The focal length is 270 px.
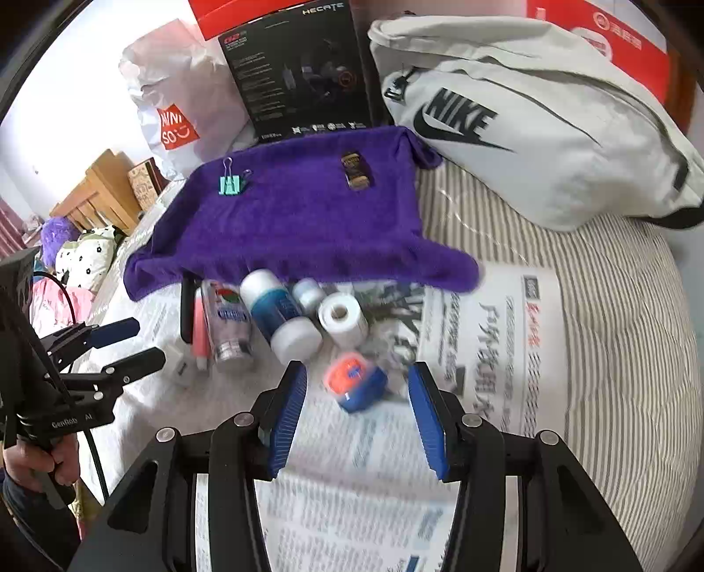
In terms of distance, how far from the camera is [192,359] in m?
0.208

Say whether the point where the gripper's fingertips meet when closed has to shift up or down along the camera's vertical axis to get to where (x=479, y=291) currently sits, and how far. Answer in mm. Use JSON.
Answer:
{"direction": "up", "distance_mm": 43}

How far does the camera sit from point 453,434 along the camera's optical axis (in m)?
0.071

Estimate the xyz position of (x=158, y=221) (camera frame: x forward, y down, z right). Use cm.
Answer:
(29.4, -11.0, -28.1)

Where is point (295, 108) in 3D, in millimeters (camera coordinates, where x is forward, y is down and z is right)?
(346, -306, -100)

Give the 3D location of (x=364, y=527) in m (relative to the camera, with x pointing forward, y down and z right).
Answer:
(0.127, 0.144, 0.004)

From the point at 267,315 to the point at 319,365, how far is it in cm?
5.4

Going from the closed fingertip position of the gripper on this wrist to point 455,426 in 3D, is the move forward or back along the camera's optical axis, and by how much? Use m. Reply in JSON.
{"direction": "back", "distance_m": 0.055}

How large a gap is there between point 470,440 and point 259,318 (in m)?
0.165

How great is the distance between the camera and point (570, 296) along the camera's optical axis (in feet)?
0.615

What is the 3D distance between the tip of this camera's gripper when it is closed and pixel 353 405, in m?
0.045

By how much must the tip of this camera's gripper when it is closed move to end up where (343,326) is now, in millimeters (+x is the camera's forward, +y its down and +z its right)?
(50, -19, -10)

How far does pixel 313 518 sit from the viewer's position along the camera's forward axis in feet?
0.437

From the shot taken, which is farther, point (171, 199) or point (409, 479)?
point (171, 199)

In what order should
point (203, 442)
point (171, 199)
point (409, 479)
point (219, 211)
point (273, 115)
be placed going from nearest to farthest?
point (203, 442) < point (409, 479) < point (219, 211) < point (273, 115) < point (171, 199)

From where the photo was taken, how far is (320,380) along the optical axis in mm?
192

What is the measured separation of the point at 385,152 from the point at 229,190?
0.221 m

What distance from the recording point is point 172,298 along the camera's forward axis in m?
0.264

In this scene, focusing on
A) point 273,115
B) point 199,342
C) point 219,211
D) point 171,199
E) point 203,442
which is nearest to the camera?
point 203,442

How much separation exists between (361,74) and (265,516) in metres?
0.491

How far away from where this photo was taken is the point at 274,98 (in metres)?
0.332

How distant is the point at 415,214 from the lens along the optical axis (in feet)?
0.693

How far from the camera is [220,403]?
0.191 metres

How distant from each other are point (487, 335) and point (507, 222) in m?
0.132

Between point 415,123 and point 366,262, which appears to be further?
point 415,123

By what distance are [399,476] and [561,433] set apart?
121mm

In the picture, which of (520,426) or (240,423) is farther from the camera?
(520,426)
